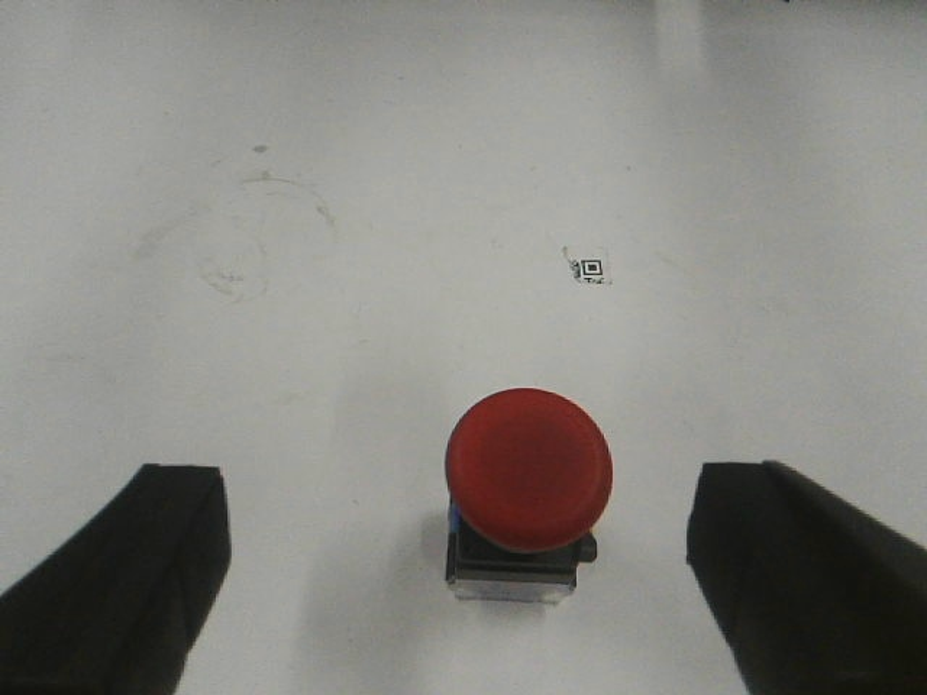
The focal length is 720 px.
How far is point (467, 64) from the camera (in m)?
0.35
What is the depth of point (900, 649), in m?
0.07
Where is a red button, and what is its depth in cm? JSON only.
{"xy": [529, 462], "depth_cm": 16.4}
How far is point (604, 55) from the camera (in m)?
0.36
